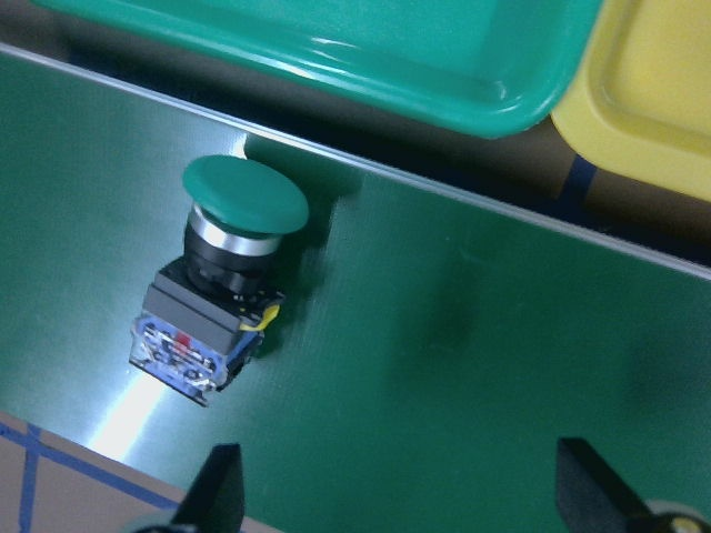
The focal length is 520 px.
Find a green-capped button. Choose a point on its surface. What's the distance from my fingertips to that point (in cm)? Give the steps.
Where the fingertips would meet: at (395, 452), depth ≈ 16.0 cm
Green-capped button: at (242, 193), depth ≈ 15.2 cm
Ahead = object depth - fingertip depth = 15.2 - 16.0 = -0.8 cm
Right of the fingertips ≈ -4.5 cm
Down from the fingertips ≈ -7.9 cm
Straight-line distance = √(ahead² + right² + down²) = √((-0.8)² + (-4.5)² + (-7.9)²) = 9.1 cm
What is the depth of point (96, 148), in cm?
18.7
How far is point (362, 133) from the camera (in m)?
0.232
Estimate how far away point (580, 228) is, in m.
0.163
